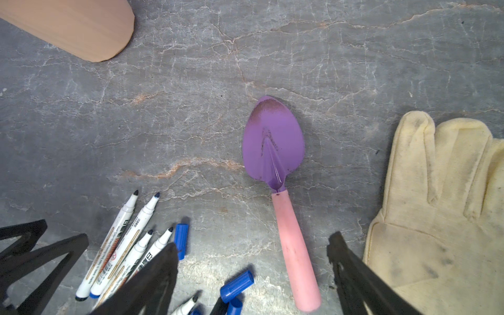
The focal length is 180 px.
**Question:** Which gripper side, left or right, should face away from the pink handle for a sideways push, as the camera sees it?
**Answer:** left

**Question:** If the camera image were accidentally flipped horizontally twice, which side of the gripper would the pink handle be on, right or left?
**Answer:** right

